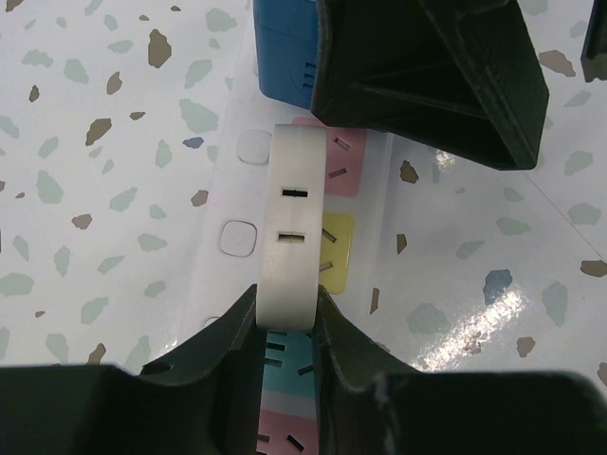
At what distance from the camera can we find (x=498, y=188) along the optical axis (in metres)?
0.185

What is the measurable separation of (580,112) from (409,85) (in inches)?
5.95

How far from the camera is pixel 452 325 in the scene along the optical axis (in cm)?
17.5

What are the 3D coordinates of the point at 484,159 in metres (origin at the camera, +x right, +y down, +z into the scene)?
(0.047, -0.019, 0.099)

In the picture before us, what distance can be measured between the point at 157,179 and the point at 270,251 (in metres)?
0.122

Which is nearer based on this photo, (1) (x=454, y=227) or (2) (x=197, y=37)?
(1) (x=454, y=227)

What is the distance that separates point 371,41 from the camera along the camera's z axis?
8.7 centimetres

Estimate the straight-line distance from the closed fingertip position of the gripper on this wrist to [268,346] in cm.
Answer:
2.4

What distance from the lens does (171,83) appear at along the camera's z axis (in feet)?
0.681

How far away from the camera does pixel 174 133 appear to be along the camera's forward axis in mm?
202

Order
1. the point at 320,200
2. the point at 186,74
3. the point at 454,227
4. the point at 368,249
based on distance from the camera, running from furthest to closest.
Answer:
the point at 186,74 > the point at 454,227 > the point at 368,249 > the point at 320,200

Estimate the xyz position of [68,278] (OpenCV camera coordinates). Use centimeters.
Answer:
(-12.6, 2.5, 19.2)

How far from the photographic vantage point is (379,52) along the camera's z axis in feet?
0.297

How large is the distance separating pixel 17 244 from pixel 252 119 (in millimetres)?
145

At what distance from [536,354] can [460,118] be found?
0.129 metres

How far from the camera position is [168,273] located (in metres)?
0.189

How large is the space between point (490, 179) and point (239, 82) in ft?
0.444

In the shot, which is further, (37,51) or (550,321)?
(37,51)

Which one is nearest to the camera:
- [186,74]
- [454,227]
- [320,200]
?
[320,200]

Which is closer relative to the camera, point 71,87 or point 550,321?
point 550,321

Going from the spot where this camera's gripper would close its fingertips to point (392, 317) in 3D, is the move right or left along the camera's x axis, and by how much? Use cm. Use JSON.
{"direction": "right", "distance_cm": 4.8}

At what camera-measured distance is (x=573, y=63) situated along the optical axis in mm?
194

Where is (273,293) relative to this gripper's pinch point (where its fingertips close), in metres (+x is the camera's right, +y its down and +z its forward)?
(-0.002, -0.007, -0.044)

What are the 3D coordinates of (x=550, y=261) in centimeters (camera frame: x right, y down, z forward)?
(11.7, 1.5, 17.8)

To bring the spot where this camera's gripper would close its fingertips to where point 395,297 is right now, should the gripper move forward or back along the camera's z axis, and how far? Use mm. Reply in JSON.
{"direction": "forward", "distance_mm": 31}

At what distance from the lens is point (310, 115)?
0.591 ft

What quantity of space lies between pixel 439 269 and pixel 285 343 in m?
0.083
